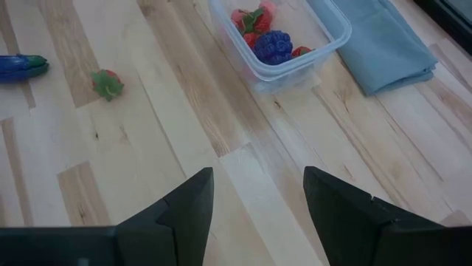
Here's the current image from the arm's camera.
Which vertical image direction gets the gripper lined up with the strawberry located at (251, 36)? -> Up.
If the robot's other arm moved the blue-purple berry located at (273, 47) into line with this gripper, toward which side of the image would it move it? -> Left.
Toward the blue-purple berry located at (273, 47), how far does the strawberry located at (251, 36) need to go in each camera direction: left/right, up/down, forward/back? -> 2.5 centimetres right, 2.3 centimetres down and 2.3 centimetres back.
